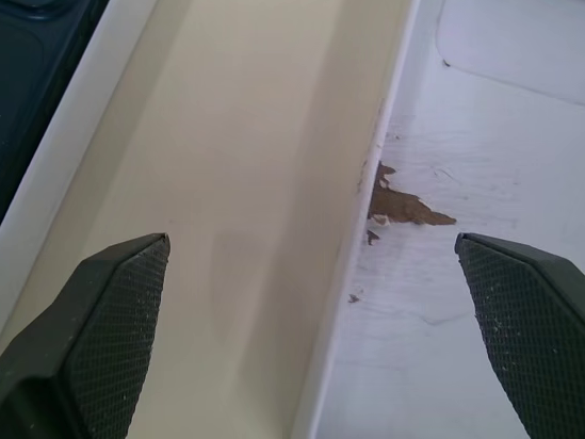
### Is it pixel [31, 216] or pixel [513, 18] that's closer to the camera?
Pixel [31, 216]

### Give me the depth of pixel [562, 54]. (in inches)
6.0 inches

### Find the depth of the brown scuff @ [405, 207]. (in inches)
5.5 inches

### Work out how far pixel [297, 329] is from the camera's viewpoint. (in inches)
5.1 inches

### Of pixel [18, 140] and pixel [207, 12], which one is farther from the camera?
Pixel [207, 12]

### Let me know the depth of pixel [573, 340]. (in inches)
2.6 inches

